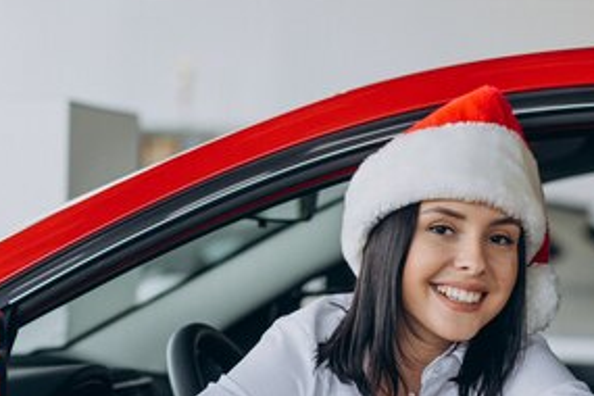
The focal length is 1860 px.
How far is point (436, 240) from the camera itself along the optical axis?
1985 millimetres

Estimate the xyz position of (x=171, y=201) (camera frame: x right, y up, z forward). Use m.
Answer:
(-0.13, 0.00, 1.90)

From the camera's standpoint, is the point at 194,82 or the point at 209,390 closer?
the point at 209,390

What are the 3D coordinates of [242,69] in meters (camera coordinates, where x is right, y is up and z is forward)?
(-0.34, 0.79, 11.60)

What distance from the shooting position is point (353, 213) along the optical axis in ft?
6.52

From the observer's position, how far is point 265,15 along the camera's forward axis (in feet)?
38.1

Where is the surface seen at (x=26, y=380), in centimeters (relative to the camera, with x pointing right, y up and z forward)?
(-32, -21, 217)

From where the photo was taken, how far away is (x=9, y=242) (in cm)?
193

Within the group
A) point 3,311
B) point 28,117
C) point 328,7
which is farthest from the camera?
point 328,7

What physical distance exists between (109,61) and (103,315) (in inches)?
336

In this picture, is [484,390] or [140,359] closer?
[484,390]

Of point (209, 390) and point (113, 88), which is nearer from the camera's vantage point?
point (209, 390)

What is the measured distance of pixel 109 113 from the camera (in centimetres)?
421

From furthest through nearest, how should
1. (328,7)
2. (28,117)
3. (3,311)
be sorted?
(328,7), (28,117), (3,311)

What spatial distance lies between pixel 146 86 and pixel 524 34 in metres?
2.35

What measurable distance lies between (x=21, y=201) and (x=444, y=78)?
7.62 feet

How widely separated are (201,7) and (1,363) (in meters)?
10.0

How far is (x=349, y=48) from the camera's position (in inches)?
450

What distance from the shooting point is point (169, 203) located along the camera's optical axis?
1.90 m

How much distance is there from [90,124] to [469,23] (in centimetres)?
728

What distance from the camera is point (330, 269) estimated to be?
2815mm

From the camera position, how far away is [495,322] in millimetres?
2019

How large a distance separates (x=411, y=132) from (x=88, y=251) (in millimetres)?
353
